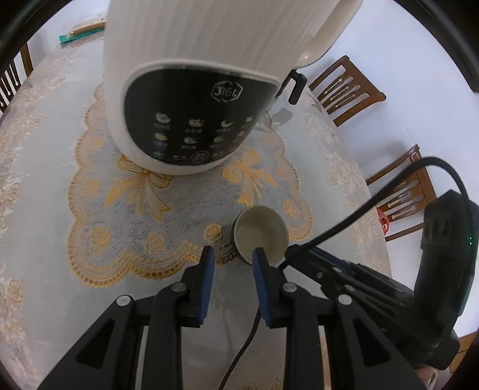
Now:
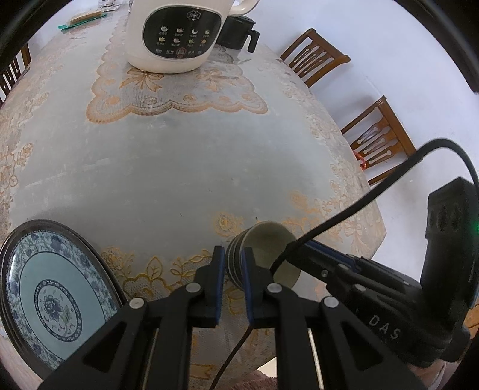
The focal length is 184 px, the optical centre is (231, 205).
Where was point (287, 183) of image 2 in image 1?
hidden
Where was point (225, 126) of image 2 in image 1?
hidden
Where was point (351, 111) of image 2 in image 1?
[380, 156]
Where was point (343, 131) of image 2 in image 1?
[368, 182]
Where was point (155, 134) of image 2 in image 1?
hidden
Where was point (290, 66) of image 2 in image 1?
[320, 98]
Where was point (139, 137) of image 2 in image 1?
hidden
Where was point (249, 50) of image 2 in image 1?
[290, 101]
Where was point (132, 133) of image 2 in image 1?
hidden
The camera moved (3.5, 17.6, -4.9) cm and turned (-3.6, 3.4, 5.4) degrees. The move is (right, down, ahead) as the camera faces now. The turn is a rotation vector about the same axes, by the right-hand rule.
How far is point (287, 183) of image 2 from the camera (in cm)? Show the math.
In image 1: hidden, so can't triangulate
Depth by eye: about 24.6 cm
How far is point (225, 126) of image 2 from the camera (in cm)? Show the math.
In image 1: hidden, so can't triangulate
Depth by eye: about 23.8 cm
